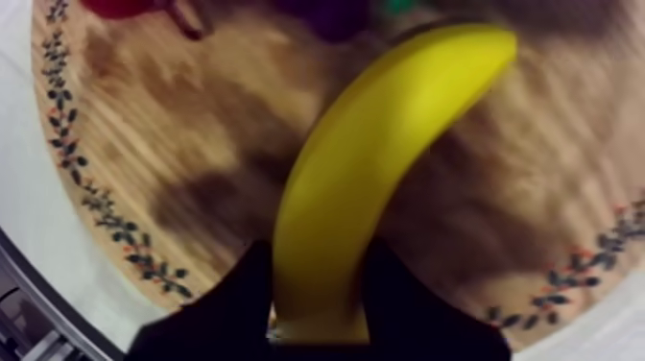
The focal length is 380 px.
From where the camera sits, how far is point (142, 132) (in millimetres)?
143

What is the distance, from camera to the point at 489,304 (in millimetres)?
136

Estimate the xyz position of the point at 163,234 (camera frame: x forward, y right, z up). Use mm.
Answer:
(155, -76, -24)

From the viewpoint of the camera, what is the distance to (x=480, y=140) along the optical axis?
0.399ft

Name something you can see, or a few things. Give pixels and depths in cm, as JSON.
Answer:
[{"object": "banana", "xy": [384, 173], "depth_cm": 10.3}, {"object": "board", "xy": [173, 144], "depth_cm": 14.3}]

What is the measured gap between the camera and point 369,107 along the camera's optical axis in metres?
0.10

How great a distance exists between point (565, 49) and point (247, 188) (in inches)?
5.08

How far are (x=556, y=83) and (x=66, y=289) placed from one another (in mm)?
299

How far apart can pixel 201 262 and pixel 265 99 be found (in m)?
0.08

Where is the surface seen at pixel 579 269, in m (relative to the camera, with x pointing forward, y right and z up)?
(0.122, 0.098, -0.035)

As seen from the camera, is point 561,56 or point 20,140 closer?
point 561,56

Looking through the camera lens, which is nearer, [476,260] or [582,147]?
[582,147]

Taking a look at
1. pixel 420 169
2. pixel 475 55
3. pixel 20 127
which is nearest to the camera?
pixel 475 55

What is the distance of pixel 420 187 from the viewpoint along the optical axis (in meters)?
0.13

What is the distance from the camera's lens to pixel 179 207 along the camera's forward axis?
0.15 m

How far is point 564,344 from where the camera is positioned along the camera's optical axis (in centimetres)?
14.6

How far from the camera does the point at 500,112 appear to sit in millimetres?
117

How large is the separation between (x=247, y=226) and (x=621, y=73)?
0.16 meters
